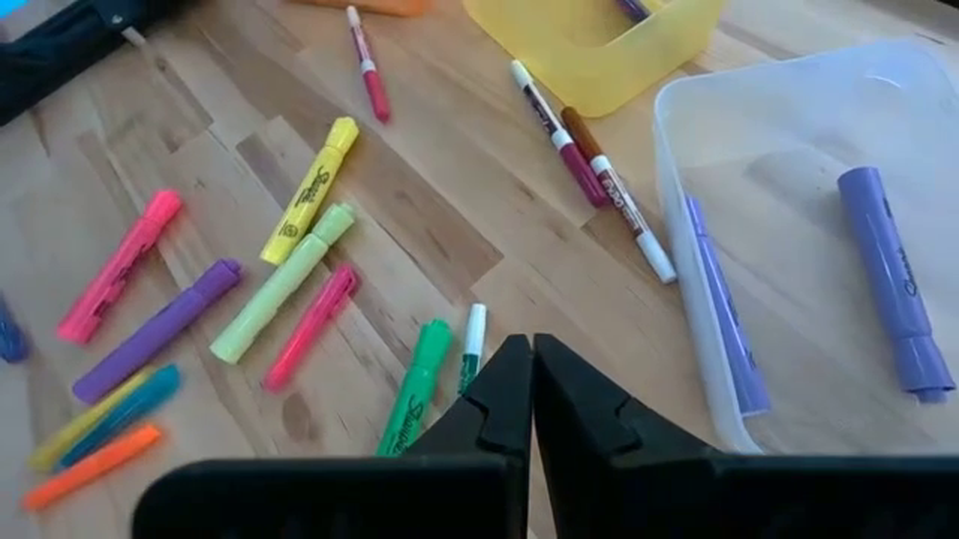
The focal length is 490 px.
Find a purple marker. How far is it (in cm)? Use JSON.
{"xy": [926, 382], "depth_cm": 21.0}
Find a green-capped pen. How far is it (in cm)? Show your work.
Pixel: (288, 277)
Endpoints: (220, 357), (350, 206)
Size in pixels = √((350 − 220)² + (357 − 206)²) = 199 px
Physical size ≈ 12.0 cm
Distance from the camera = focal length × physical size ÷ size in pixels = 490 × 12.0 ÷ 199 = 29.5 cm
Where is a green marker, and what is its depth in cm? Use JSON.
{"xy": [417, 388], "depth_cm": 25.6}
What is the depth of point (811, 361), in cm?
23.7
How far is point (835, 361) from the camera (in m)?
0.235
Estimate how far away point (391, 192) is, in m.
0.331
